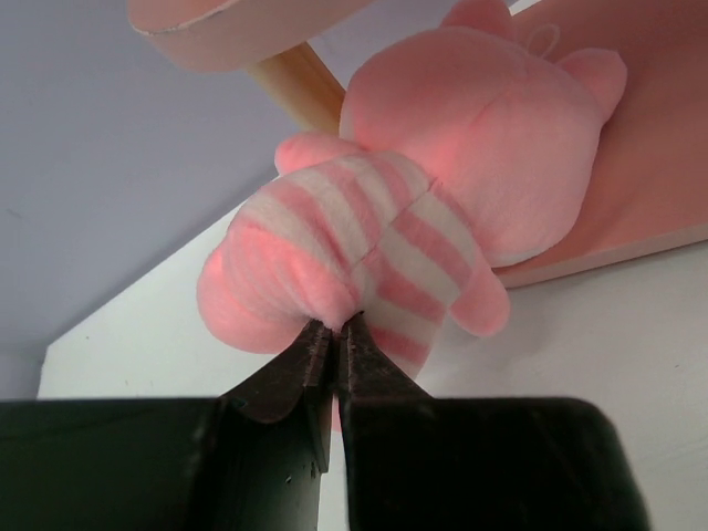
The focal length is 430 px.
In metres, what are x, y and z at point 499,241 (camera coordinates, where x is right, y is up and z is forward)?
(0.059, 0.013, 0.180)

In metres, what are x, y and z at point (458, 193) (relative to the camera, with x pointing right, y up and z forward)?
(0.038, 0.030, 0.163)

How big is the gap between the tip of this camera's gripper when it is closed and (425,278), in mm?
33

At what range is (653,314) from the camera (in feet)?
0.62

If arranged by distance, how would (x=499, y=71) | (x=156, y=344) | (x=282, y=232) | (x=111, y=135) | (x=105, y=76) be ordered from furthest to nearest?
(x=156, y=344) → (x=111, y=135) → (x=105, y=76) → (x=499, y=71) → (x=282, y=232)

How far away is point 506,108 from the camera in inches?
6.49

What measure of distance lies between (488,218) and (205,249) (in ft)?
1.02

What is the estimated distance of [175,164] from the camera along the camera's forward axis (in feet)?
1.21

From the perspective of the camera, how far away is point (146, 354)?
1.303ft

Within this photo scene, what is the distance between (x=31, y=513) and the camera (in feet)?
0.10

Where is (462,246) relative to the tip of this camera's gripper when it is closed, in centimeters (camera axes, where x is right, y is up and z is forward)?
(4.5, 2.6, 1.2)

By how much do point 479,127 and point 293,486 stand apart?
5.65 inches

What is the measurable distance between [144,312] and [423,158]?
367 millimetres

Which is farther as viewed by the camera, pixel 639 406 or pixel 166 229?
pixel 166 229

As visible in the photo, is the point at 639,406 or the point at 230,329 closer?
the point at 230,329

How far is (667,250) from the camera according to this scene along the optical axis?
19.5 cm

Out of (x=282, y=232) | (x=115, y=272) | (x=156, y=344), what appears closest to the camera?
(x=282, y=232)

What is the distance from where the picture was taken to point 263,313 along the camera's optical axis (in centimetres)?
13.5

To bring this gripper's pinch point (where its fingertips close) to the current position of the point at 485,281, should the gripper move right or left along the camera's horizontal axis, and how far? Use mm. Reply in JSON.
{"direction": "right", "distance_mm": 58}

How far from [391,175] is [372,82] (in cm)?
4.2

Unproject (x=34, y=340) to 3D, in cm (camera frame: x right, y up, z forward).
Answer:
(-38.3, -8.1, 50.9)

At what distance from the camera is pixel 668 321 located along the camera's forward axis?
0.18 metres

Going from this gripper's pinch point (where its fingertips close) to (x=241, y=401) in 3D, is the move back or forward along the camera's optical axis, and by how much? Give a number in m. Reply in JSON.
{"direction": "back", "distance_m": 0.076}

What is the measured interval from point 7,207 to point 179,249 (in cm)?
14.3

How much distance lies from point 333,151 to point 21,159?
0.31 metres

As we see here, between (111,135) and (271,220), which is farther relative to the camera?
(111,135)

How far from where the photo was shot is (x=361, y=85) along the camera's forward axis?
16.4 cm
